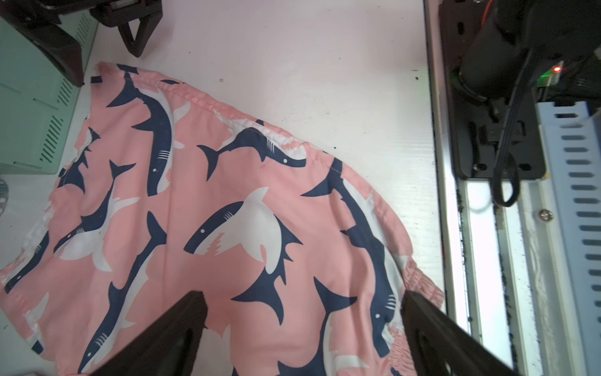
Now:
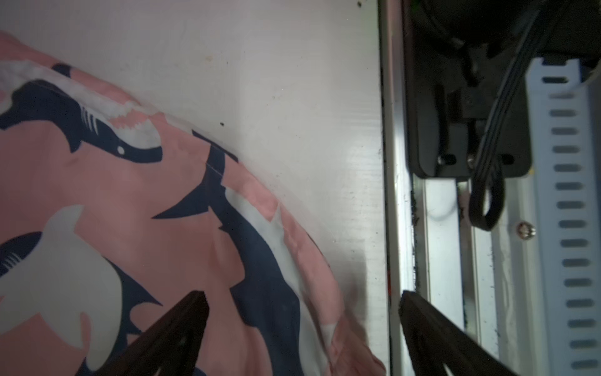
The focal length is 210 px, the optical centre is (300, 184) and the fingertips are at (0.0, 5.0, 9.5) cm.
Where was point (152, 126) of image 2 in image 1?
[303, 148]
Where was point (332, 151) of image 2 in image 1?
[401, 162]
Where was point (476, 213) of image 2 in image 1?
[499, 198]
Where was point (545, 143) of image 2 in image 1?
[559, 157]
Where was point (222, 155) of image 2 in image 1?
[340, 162]
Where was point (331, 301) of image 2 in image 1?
[405, 243]
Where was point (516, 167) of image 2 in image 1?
[534, 172]
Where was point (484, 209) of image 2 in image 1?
[506, 196]
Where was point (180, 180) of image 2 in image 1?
[314, 176]
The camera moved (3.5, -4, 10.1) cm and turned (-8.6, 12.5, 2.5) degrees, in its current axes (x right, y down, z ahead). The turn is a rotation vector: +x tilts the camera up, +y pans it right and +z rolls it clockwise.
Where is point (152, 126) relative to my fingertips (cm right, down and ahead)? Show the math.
In image 1: (303, 148)
Lens distortion: small
Corrected for the turn = (303, 148) rotated by (8.6, -12.5, -2.5) degrees = (253, 114)
Disparity in x = 253 − 152 = 101 px
Pixels from centre = 253 − 300 = -47 px
Depth = (focal length × move right − pixels from centre × move ahead) / disparity = (210 × 3.5 − (-47) × 10.1) / 101 = (735 − (-474.7)) / 101 = 1209.7 / 101 = 12.0 cm
Right of the camera ≈ -8.5 cm
Down from the camera ≈ -3.1 cm
Offset = (right, down, depth) − fingertips = (-8.5, -3.1, 12.0) − (0.0, 5.0, 9.5) = (-8.5, -8.1, 2.5) cm
Between the fingers? no
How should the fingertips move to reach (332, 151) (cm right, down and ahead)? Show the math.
In image 1: (401, 162)
Lens distortion: small
Corrected for the turn = (401, 162) rotated by (8.6, -12.5, -2.5) degrees = (349, 129)
Disparity in y = 129 − 151 = -22 px
Pixels from centre = 129 − 184 = -55 px
Depth = (focal length × move down − pixels from centre × move ahead) / disparity = (210 × (-4) − (-55) × 10.1) / (-22) = (-840 − (-555.5)) / (-22) = -284.5 / (-22) = 12.9 cm
Right of the camera = (x − centre x) × depth / focal length = (332 − 300) × 12.9 / 210 = 2.0 cm
Down from the camera = (y − centre y) × depth / focal length = (151 − 184) × 12.9 / 210 = -2.0 cm
Offset = (right, down, depth) − fingertips = (2.0, -2.0, 12.9) − (0.0, 5.0, 9.5) = (2.0, -7.0, 3.4) cm
Between the fingers? no
